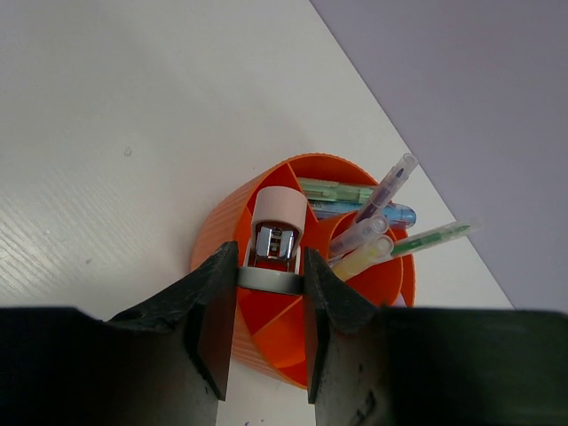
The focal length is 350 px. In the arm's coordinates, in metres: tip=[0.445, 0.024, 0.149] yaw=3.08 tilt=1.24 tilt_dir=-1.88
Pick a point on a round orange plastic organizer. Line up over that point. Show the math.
Round orange plastic organizer: at (269, 321)
Where the gripper would land: (269, 255)
Gap right in the image ≈ 0.027 m
Gap up in the image ≈ -0.027 m
Image right, in the arm's axes = (cos(yaw), sin(yaw)) = (cos(3.08), sin(3.08)) = (-0.998, 0.062)
Image up, in the arm's axes = (-sin(yaw), cos(yaw)) = (-0.062, -0.998)
Move = gap right · image right + gap up · image up = 0.027 · (-0.998, 0.062) + (-0.027) · (-0.062, -0.998) = (-0.025, 0.029) m
New position = tip + move = (0.445, 0.024) + (-0.025, 0.029) = (0.420, 0.053) m
Distance to move = √((-0.025)² + 0.029²) = 0.038 m
Lined up before moving (within 0.02 m)? 0.038 ≥ 0.02, so no
